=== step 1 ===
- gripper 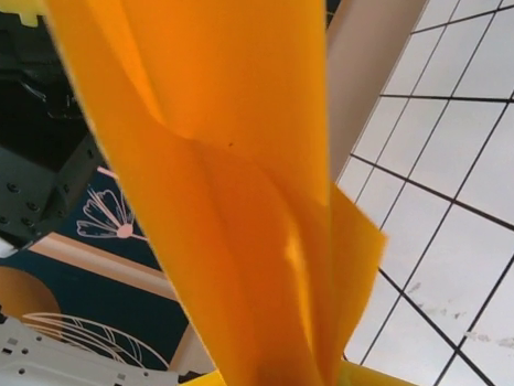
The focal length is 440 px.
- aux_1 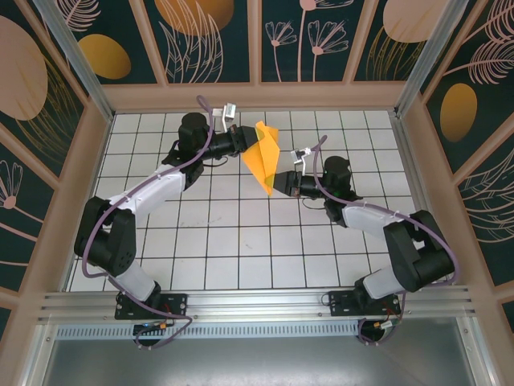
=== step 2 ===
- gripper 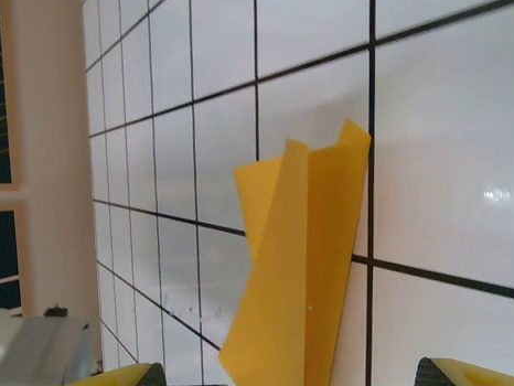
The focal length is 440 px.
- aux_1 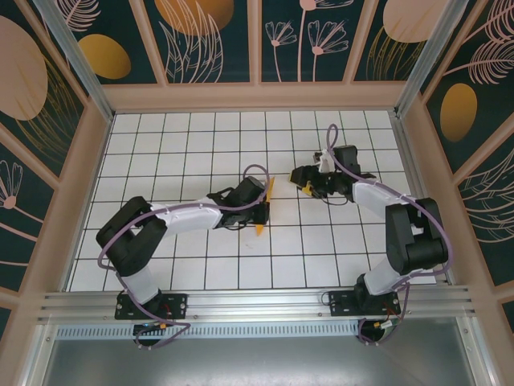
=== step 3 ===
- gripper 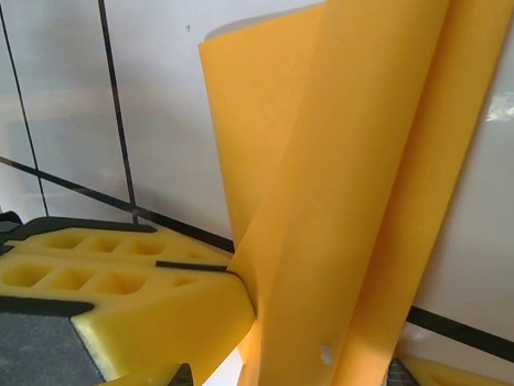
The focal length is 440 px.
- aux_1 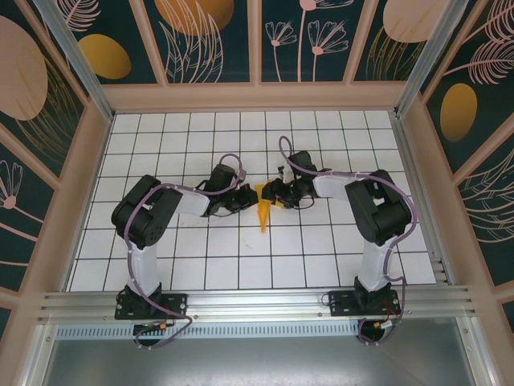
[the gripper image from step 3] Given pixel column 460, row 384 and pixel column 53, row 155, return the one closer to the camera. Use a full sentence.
The nearer to the camera, of pixel column 460, row 384 and pixel column 53, row 155, is pixel column 460, row 384.
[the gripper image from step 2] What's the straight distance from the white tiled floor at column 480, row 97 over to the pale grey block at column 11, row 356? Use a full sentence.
The 3D distance between the white tiled floor at column 480, row 97 and the pale grey block at column 11, row 356 comes to 18.9 centimeters.
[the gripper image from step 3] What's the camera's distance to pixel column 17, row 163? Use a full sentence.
Along the camera's viewing axis, pixel column 17, row 163 is 25.5 centimeters out.
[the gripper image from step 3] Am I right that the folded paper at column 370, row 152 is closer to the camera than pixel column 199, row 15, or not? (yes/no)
yes
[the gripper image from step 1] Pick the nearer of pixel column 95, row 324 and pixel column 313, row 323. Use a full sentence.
Of the two, pixel column 95, row 324 and pixel column 313, row 323, the one nearest the camera is pixel column 313, row 323.
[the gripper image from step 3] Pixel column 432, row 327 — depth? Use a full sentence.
The z-distance from the camera to pixel column 432, row 327 is 8.1 centimeters.
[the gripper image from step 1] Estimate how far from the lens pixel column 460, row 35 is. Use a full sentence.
Relative to the camera, pixel column 460, row 35 sits at a depth of 51.2 centimeters.
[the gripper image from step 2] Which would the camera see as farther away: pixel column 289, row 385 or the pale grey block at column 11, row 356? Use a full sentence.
Of the two, pixel column 289, row 385 and the pale grey block at column 11, row 356, the farther is pixel column 289, row 385.
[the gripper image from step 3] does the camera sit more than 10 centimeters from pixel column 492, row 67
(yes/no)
no
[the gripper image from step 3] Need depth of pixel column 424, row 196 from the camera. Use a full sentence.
The camera depth at pixel column 424, row 196 is 7.3 centimeters.
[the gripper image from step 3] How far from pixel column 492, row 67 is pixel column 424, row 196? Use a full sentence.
Going straight from pixel column 424, row 196 to pixel column 492, row 67 covers 2.2 centimeters.
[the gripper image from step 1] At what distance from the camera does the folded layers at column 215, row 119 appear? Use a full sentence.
Measured from the camera, the folded layers at column 215, row 119 are 5.8 centimeters away.
